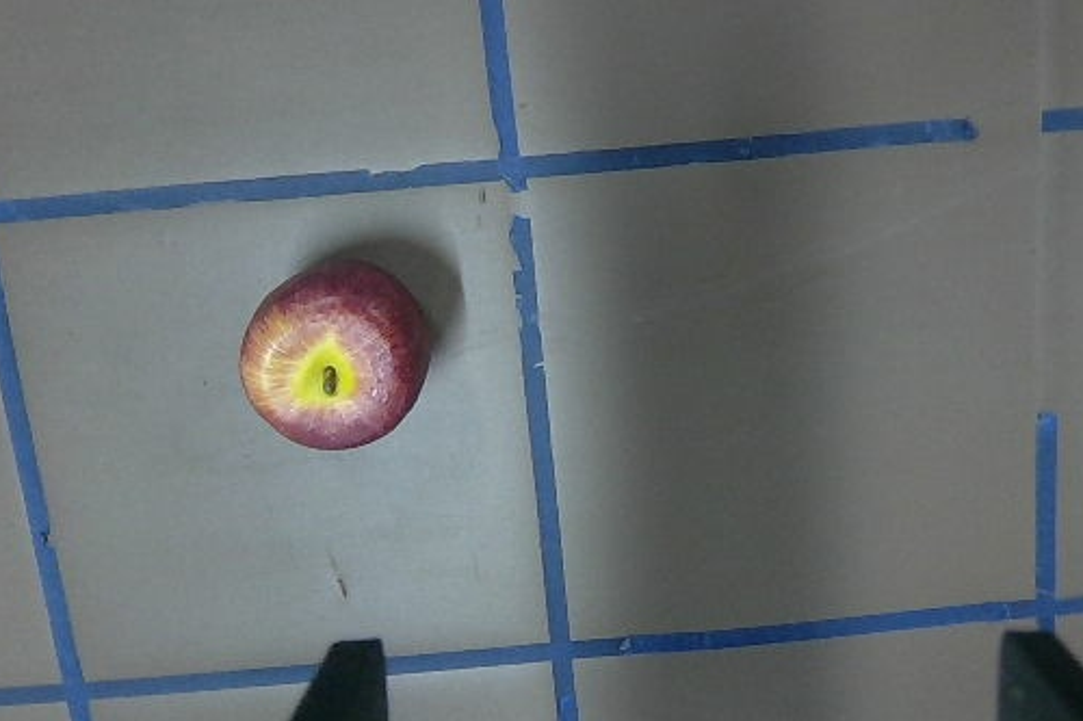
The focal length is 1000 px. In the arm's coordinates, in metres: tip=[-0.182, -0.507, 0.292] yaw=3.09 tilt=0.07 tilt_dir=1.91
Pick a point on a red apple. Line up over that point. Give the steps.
Red apple: at (334, 347)
Going straight down, the gripper lands at: (621, 304)
Gap right in the picture: about -0.114 m
Gap up in the picture: about -0.002 m
Picture right, in the arm's axes = (cos(yaw), sin(yaw)) = (cos(3.09), sin(3.09)) = (-0.999, 0.052)
Picture up, in the arm's axes = (-sin(yaw), cos(yaw)) = (-0.052, -0.999)
Move = gap right * picture right + gap up * picture up = -0.114 * (-0.999, 0.052) + (-0.002) * (-0.052, -0.999) = (0.114, -0.004) m
New position = tip + move = (-0.182, -0.507) + (0.114, -0.004) = (-0.068, -0.511) m
Length of the move = sqrt(0.114^2 + (-0.004)^2) = 0.114 m
Lined up to begin with (within 0.02 m)? 0.114 >= 0.02, so no
